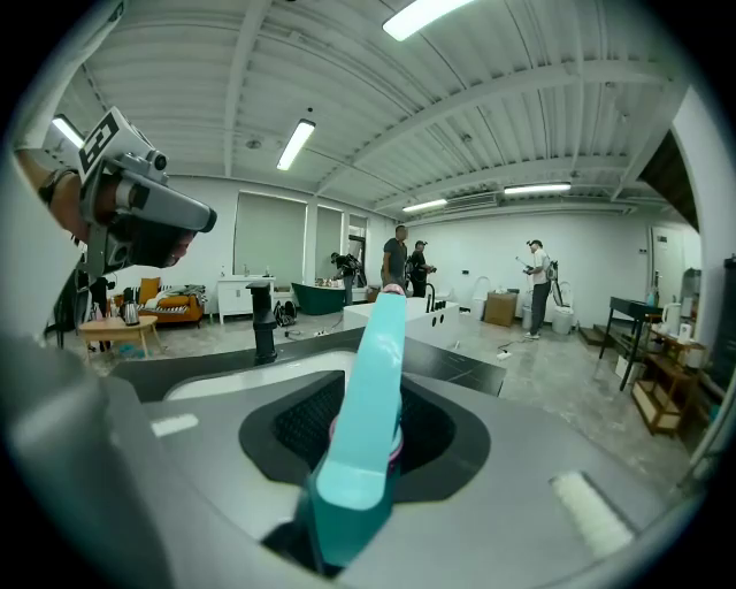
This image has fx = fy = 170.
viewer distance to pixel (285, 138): 199.2 centimetres
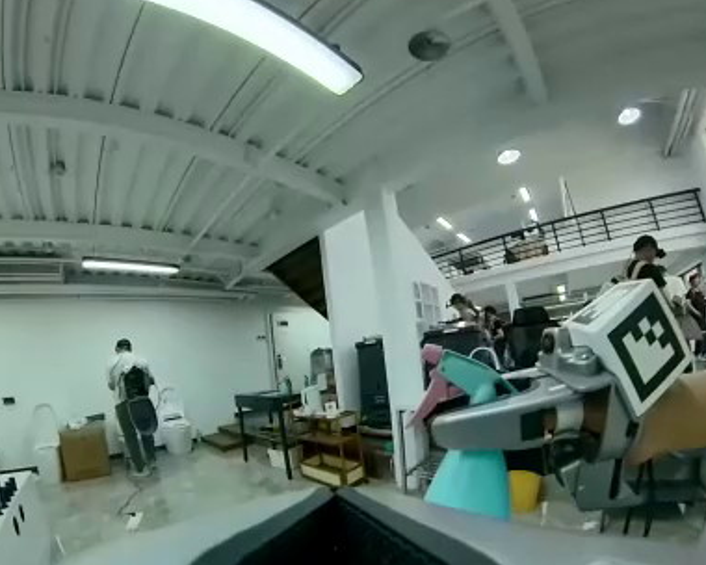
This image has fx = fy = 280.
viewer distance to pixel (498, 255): 835.8 centimetres
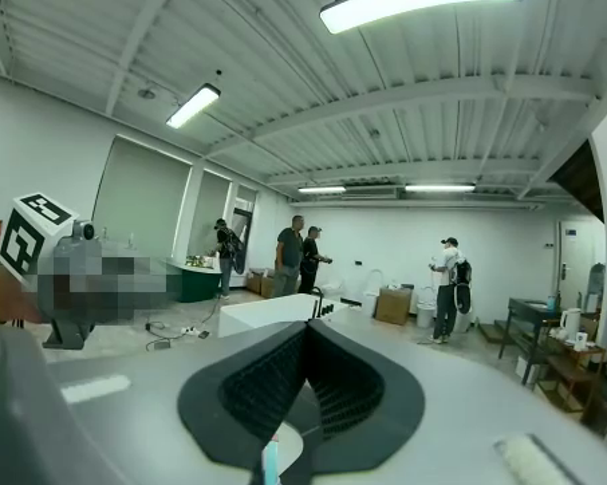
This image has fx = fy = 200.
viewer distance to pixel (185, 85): 188.8 centimetres
